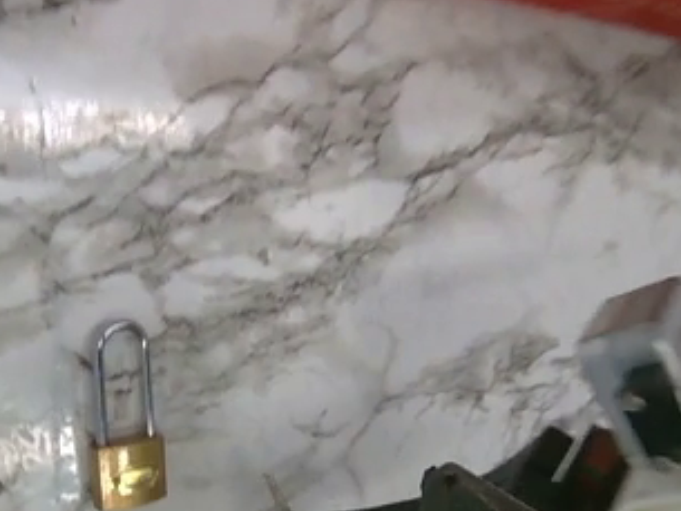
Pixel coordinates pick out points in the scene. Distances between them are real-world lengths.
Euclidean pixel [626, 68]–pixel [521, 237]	12.1 centimetres
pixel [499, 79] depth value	46.0 centimetres
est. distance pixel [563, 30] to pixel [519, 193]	8.8 centimetres
